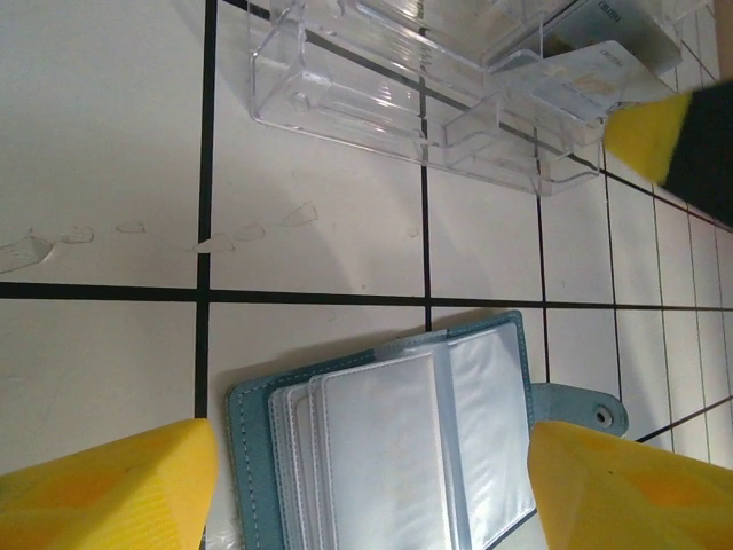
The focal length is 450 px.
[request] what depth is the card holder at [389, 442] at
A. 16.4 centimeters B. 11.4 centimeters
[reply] A.
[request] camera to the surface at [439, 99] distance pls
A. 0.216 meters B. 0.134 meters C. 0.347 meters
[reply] A.
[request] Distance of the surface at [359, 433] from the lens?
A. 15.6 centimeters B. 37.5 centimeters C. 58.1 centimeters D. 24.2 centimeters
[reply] A.
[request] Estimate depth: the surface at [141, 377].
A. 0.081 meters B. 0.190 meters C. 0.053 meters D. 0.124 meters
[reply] D.
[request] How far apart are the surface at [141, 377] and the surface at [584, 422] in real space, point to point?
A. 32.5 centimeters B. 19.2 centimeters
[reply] B.
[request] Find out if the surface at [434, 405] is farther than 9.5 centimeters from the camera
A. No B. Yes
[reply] B.
